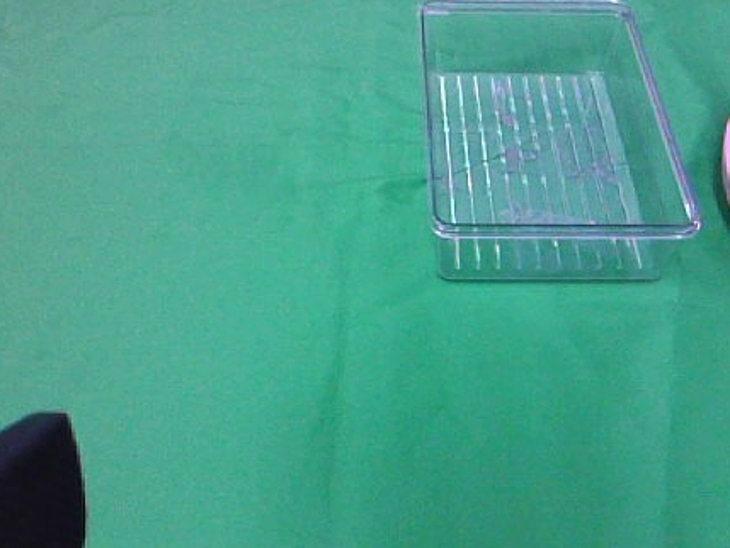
[INFO] sensor-to-surface at (x=572, y=160) distance: 50 centimetres
[INFO] greater camera distance (the surface at (x=541, y=16), the surface at (x=182, y=390)): The surface at (x=541, y=16)
[INFO] direct distance the surface at (x=354, y=296)–the surface at (x=543, y=315): 10 centimetres
[INFO] camera depth of the surface at (x=354, y=174): 49 centimetres
[INFO] the surface at (x=543, y=315) range from camera: 43 centimetres
[INFO] the surface at (x=302, y=252) z-depth: 46 centimetres
[INFO] the surface at (x=354, y=296) range from camera: 44 centimetres
